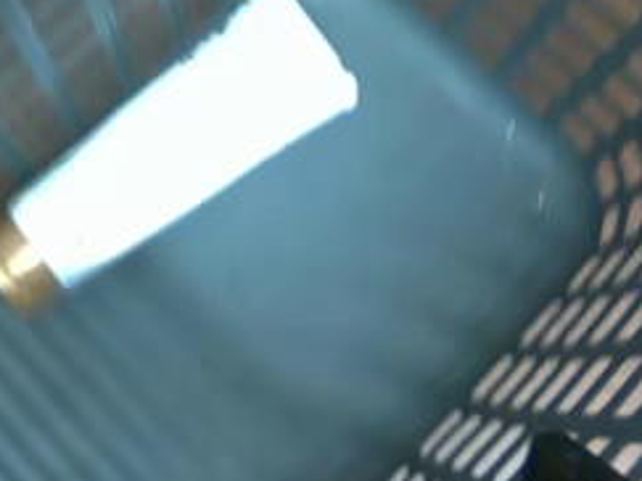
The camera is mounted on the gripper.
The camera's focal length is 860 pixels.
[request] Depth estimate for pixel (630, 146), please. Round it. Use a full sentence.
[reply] In this image, the depth of pixel (630, 146) is roughly 43 cm.
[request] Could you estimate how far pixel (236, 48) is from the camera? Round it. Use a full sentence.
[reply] Pixel (236, 48) has a depth from the camera of 46 cm.
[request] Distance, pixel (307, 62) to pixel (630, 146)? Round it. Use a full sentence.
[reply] As the crow flies, pixel (307, 62) to pixel (630, 146) is 17 cm.
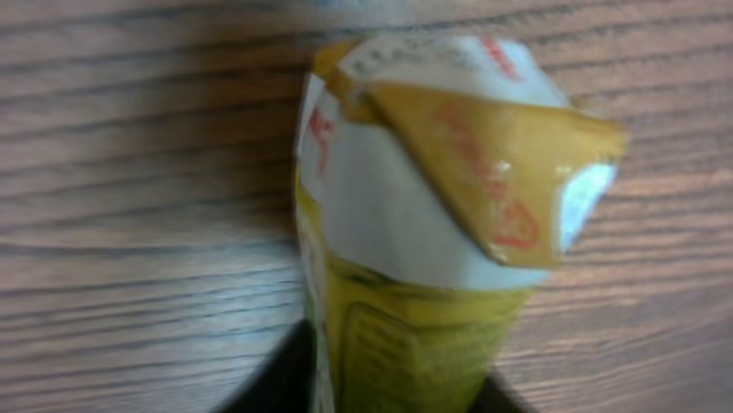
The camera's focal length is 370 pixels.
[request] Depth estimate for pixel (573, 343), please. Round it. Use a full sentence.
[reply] In this image, the depth of pixel (573, 343) is roughly 15 cm.
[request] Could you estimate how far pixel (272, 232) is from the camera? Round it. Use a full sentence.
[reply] Pixel (272, 232) has a depth from the camera of 11 cm.
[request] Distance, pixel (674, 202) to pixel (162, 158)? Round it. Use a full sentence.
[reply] As the crow flies, pixel (674, 202) to pixel (162, 158) is 17 cm.
